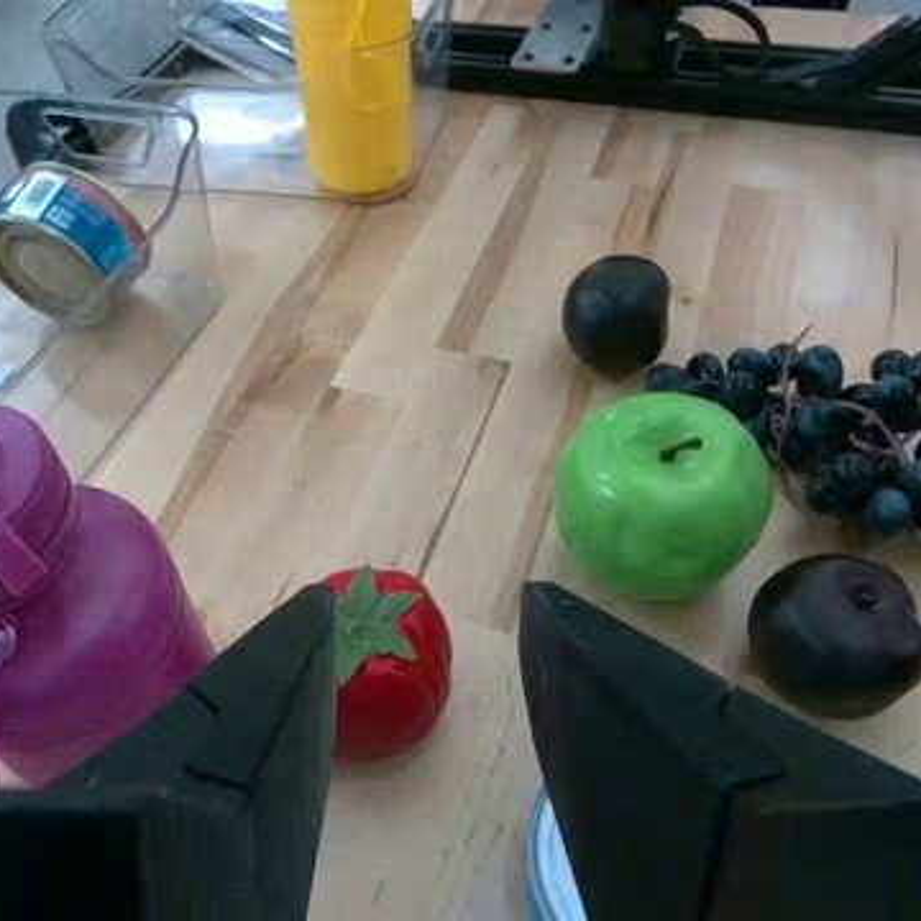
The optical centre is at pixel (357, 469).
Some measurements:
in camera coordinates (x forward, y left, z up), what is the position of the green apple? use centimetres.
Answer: (30.0, -11.2, -0.2)
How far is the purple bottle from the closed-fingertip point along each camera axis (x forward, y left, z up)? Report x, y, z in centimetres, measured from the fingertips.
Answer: (8.8, 8.3, -1.9)
